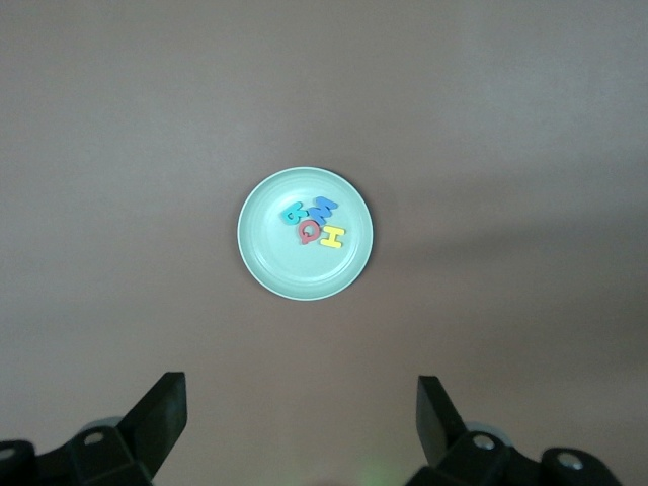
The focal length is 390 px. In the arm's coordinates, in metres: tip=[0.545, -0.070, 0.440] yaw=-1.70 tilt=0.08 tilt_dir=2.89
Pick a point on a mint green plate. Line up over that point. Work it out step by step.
Mint green plate: pixel (304, 267)
Where the gripper would land: (323, 239)
Offset right in the picture ≈ -0.031 m
Offset up in the picture ≈ -0.044 m
Picture right, in the arm's axes = (cos(yaw), sin(yaw)) = (cos(-1.70), sin(-1.70)) = (-0.129, -0.992)
Picture up, in the arm's axes = (-sin(yaw), cos(yaw)) = (0.992, -0.129)
Move = offset right * picture right + offset up * picture up = -0.031 * (-0.129, -0.992) + (-0.044) * (0.992, -0.129) = (-0.040, 0.036) m
Goal = tip + move = (0.545, -0.070) + (-0.040, 0.036) = (0.505, -0.034) m
Distance to move = sqrt((-0.040)^2 + 0.036^2) = 0.054 m
Lined up before the move (within 0.02 m)? 0.054 >= 0.02, so no
